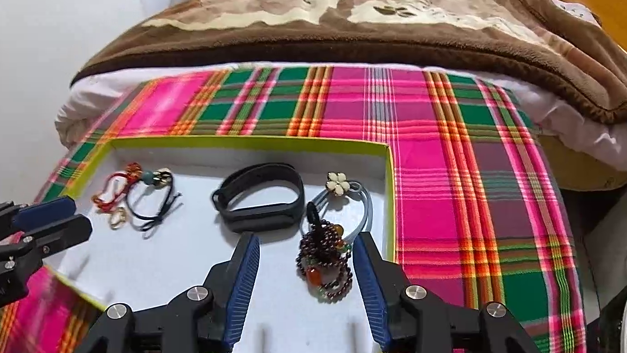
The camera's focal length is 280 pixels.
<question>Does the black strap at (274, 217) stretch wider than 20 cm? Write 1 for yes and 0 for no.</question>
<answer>0</answer>
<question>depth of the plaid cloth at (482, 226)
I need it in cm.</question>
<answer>16.4 cm from the camera.</answer>
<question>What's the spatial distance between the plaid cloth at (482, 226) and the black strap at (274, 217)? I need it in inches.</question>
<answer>I get 5.8 in.</answer>
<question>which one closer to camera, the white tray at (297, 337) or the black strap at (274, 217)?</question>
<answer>The white tray is nearer.</answer>
